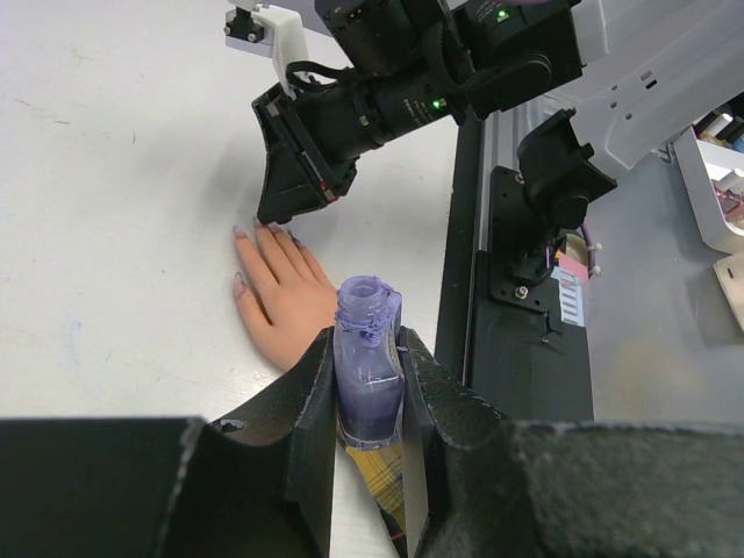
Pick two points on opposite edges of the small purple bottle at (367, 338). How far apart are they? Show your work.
Actual span ≈ 4.8 cm
Endpoints: (366, 275), (371, 449)
Span in the image = √((371 - 366)² + (449 - 275)²) = 174 px
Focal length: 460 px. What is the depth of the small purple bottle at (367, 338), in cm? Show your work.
Depth = focal length × actual span / span in the image = 460 × 4.8 / 174 = 12.7 cm
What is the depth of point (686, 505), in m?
0.03
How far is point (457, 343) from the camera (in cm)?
44.8
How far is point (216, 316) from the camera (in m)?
0.39
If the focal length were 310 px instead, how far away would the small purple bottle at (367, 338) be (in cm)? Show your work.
Depth = focal length × actual span / span in the image = 310 × 4.8 / 174 = 8.6 cm
